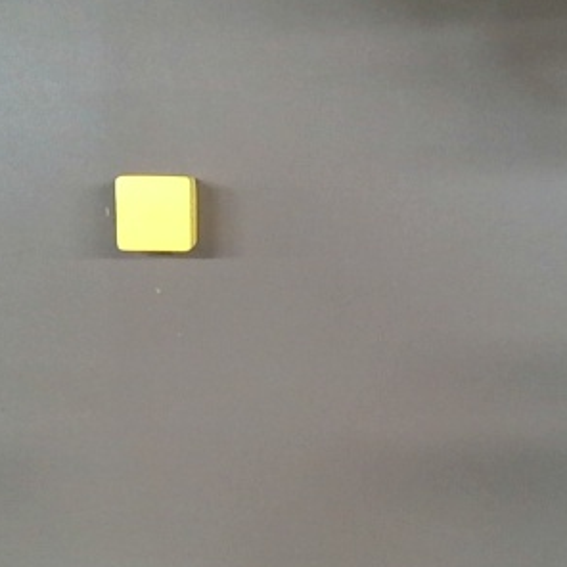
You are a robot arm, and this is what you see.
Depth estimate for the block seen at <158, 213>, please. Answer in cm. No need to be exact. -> 50
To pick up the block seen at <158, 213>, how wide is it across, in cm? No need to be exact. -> 6
